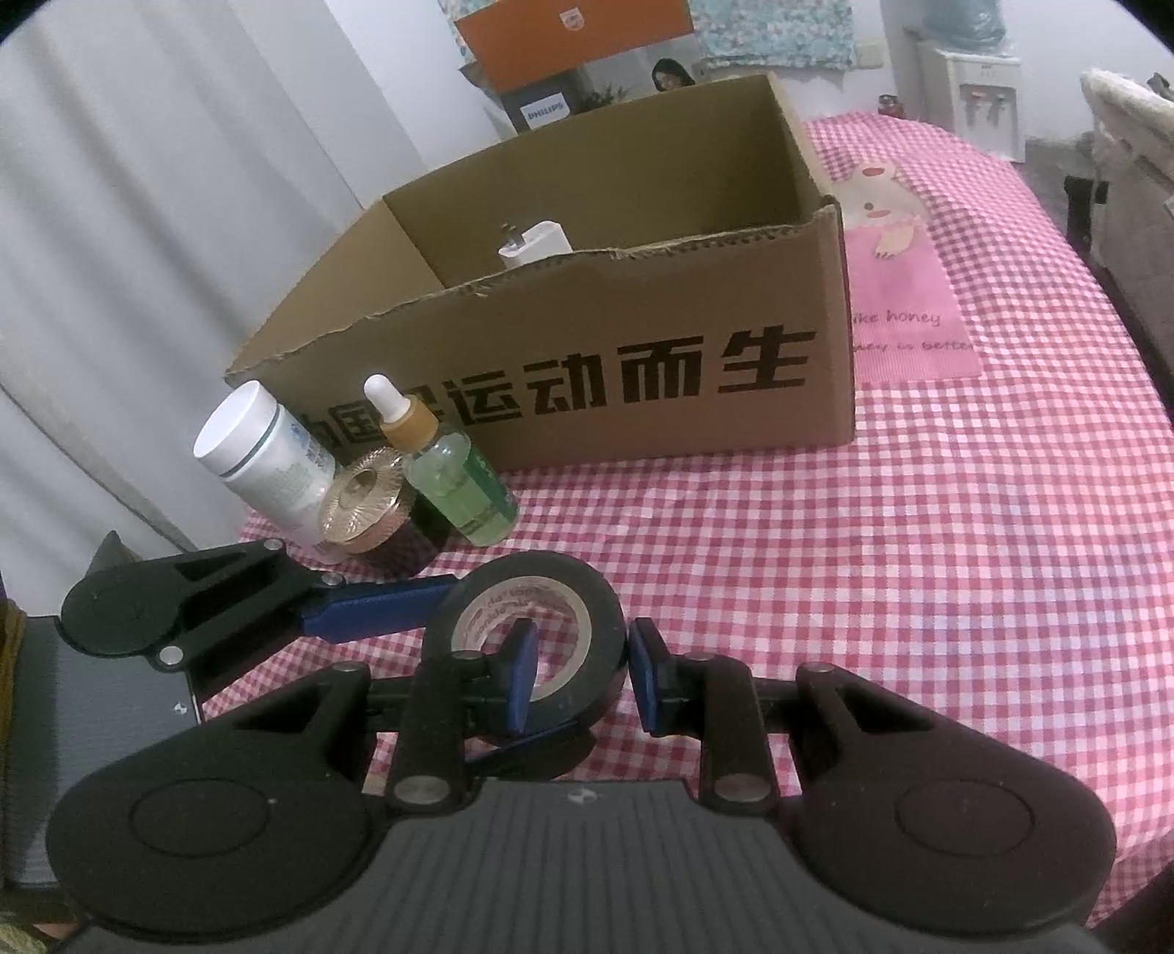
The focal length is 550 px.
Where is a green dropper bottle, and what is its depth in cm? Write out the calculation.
Position in the image: (446, 468)
Edge pixels: (411, 483), (462, 431)
Span in the image = sqrt((462 - 411)^2 + (483 - 431)^2) = 73 px
True span: about 3.2 cm
Depth = focal length * true span / span in the image = 550 * 3.2 / 73 = 24.1 cm
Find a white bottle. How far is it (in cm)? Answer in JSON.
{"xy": [254, 445], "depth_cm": 24.0}
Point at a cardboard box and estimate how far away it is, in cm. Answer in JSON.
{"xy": [698, 329], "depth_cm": 18.4}
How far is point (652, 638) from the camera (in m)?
0.128
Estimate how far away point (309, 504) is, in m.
0.272
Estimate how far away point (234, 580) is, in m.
0.150
